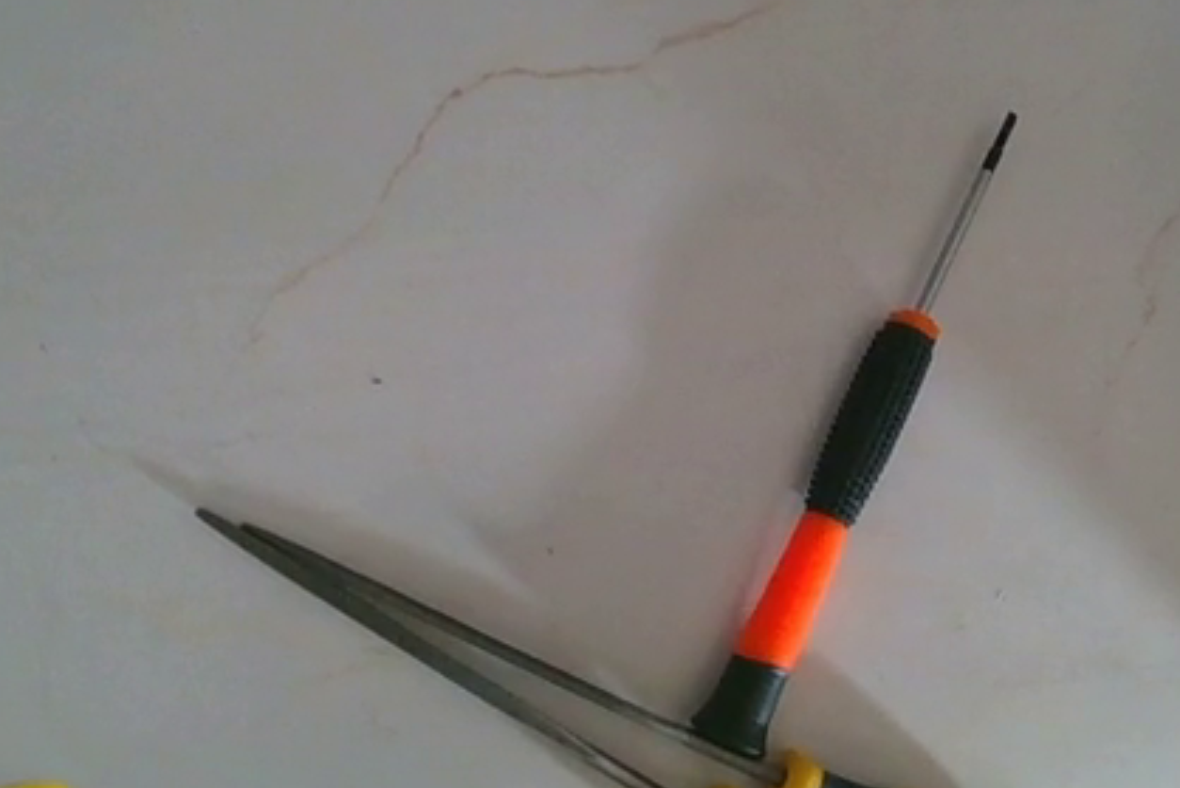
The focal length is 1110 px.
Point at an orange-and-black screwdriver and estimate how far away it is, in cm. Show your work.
Position in the image: (839, 492)
Edges: (834, 416), (896, 443)
Size in pixels = sqrt((896 - 834)**2 + (443 - 416)**2) = 68 px
True size ~ 1.3 cm
Depth = focal length * true size / size in pixels = 1110 * 1.3 / 68 = 21.2 cm
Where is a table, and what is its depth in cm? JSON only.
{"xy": [295, 35], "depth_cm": 21.9}
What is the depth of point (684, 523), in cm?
22.5
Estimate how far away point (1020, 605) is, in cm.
23.5
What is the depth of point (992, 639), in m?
0.234
